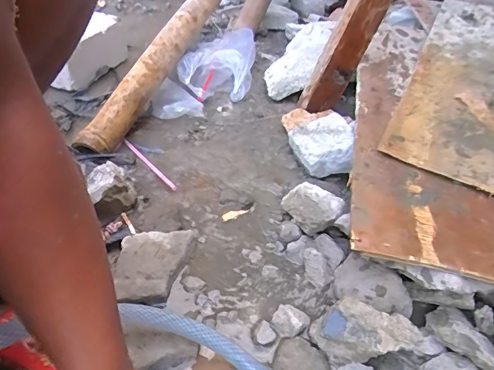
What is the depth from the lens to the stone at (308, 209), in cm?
59.4
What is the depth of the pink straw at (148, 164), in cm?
70.3
